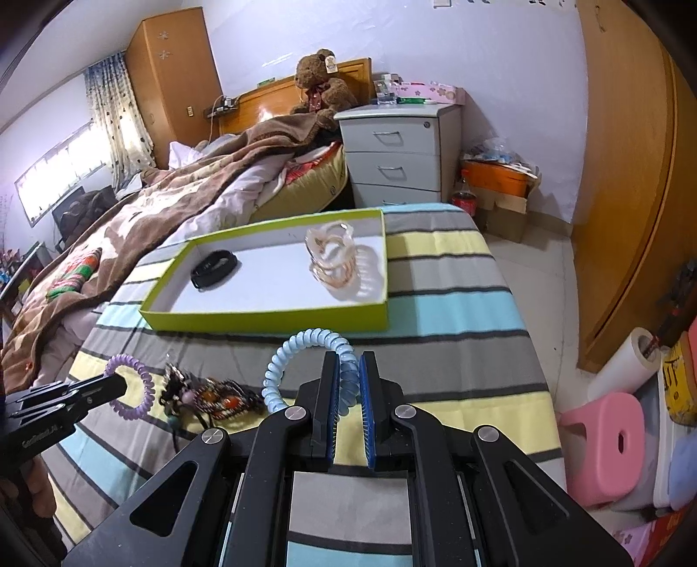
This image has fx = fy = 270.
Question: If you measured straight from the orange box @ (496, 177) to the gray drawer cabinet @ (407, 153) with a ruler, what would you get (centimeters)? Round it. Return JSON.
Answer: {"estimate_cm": 41}

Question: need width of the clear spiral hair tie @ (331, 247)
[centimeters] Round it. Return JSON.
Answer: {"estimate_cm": 4}

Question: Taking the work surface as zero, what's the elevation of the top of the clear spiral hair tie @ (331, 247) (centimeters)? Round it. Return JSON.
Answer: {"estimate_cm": 4}

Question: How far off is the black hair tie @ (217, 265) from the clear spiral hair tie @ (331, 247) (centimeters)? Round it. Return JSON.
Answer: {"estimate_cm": 18}

